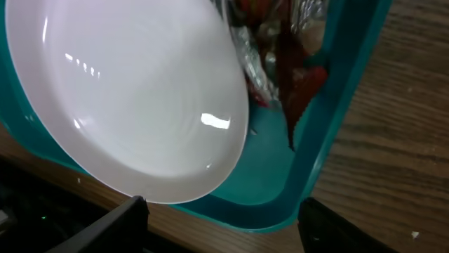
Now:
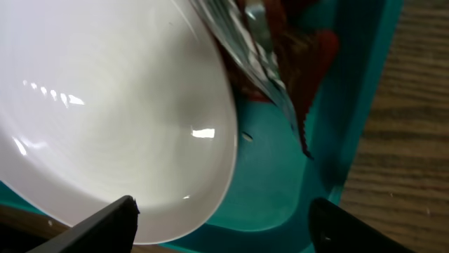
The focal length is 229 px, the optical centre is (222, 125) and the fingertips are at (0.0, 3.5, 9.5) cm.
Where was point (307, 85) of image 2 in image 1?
[300, 103]
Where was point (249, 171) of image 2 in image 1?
[251, 157]
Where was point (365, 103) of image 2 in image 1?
[339, 117]
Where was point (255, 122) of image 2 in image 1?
[261, 122]
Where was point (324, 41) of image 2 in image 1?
[316, 74]
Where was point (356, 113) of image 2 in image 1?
[331, 125]
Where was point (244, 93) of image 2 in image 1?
[256, 100]
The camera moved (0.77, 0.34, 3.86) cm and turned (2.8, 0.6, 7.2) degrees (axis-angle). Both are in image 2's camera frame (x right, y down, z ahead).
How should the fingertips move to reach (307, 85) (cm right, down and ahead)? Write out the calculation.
Same point in image 1: (300, 103)
Lens distortion: small
With the camera's turn undone = (300, 103) rotated by (-2.8, -0.6, -7.2) degrees = (294, 105)
Shift in y = 105 - 85 = 20 px
Pixels from centre = 105 - 125 = -20 px
Depth = (focal length * move down - pixels from centre * move ahead) / shift = (229 * 0.34 - (-20) * 3.86) / 20 = (77.86 - (-77.2)) / 20 = 155.06 / 20 = 7.8 cm
Right of the camera = (x - centre x) * depth / focal length = (307 - 222) * 7.8 / 229 = 2.9 cm
Down from the camera = (y - centre y) * depth / focal length = (85 - 125) * 7.8 / 229 = -1.4 cm
Offset = (right, down, depth) - fingertips = (2.9, -1.4, 7.8) - (0.0, 3.5, 9.5) = (2.9, -4.9, -1.7) cm
Between the fingers? no
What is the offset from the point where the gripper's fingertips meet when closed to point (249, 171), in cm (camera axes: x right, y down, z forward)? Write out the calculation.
Same point in image 1: (251, 157)
Lens distortion: small
With the camera's turn undone = (251, 157) rotated by (-2.8, -0.6, -7.2) degrees = (253, 165)
Shift in y = 165 - 171 = -6 px, too small to triangulate
Depth by eye ≈ 13.1 cm
Right of the camera = (x - centre x) * depth / focal length = (249 - 222) * 13.1 / 229 = 1.5 cm
Down from the camera = (y - centre y) * depth / focal length = (171 - 125) * 13.1 / 229 = 2.6 cm
Offset = (right, down, depth) - fingertips = (1.5, 2.6, 13.1) - (0.0, 3.5, 9.5) = (1.5, -0.9, 3.6) cm
Between the fingers? no
